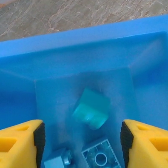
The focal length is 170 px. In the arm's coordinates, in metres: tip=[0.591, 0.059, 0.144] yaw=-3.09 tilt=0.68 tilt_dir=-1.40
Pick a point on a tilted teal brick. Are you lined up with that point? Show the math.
Tilted teal brick: pixel (91, 108)
Where the gripper would land if lowered straight down: (90, 115)
Gap right in the image ≈ 0.000 m
Gap up in the image ≈ 0.007 m
Image right, in the arm's axes = (cos(yaw), sin(yaw)) = (cos(-3.09), sin(-3.09)) = (-0.999, -0.052)
Image up, in the arm's axes = (-sin(yaw), cos(yaw)) = (0.052, -0.999)
Move = gap right * image right + gap up * image up = 0.000 * (-0.999, -0.052) + 0.007 * (0.052, -0.999) = (0.000, -0.007) m
Target = tip + move = (0.591, 0.059) + (0.000, -0.007) = (0.591, 0.052) m
Length of the move = sqrt(0.000^2 + (-0.007)^2) = 0.007 m
Lined up (within 0.02 m)? 0.007 < 0.02, so yes
